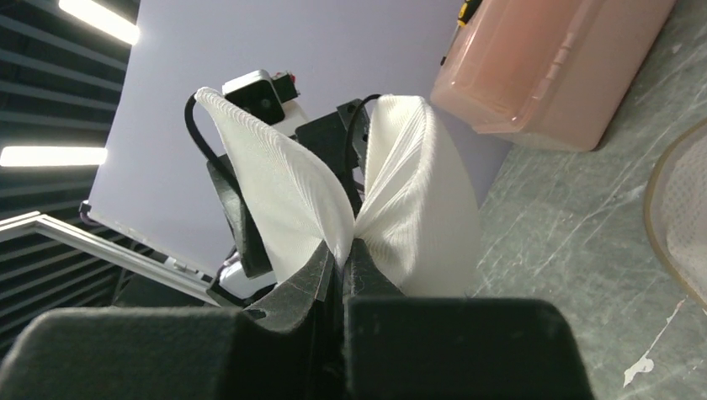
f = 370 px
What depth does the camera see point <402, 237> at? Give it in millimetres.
136

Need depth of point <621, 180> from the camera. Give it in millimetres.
404

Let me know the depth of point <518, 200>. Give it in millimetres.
630

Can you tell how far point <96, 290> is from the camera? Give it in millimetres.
3989

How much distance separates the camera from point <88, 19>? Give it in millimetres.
2202

